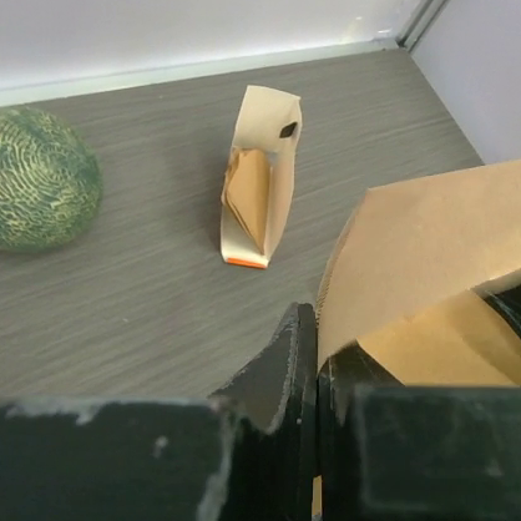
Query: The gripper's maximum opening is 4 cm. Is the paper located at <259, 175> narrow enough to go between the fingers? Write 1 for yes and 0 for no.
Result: 0
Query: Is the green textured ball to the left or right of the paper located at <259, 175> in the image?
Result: left
